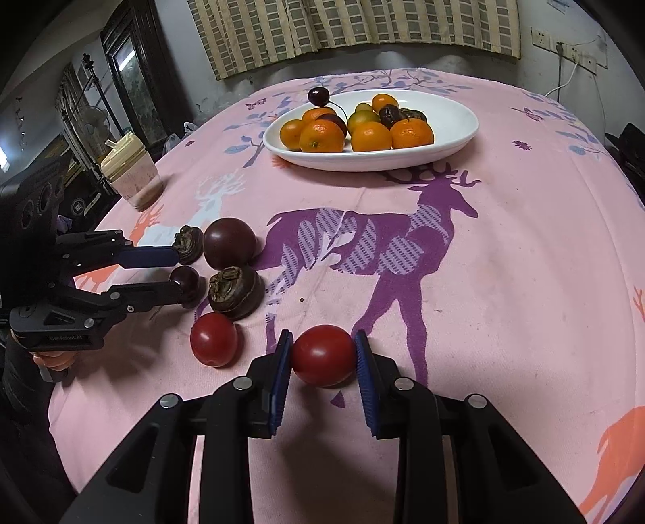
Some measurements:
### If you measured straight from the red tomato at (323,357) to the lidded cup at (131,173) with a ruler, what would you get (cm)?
38.0 centimeters

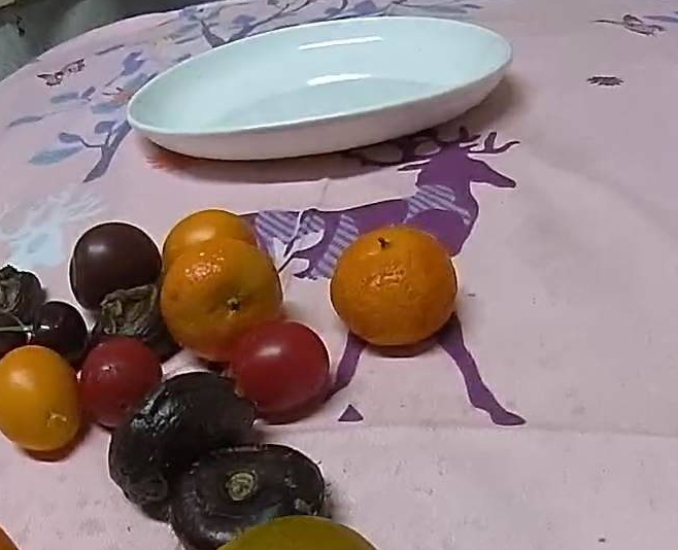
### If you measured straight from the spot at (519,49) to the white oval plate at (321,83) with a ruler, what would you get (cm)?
16.3 centimeters

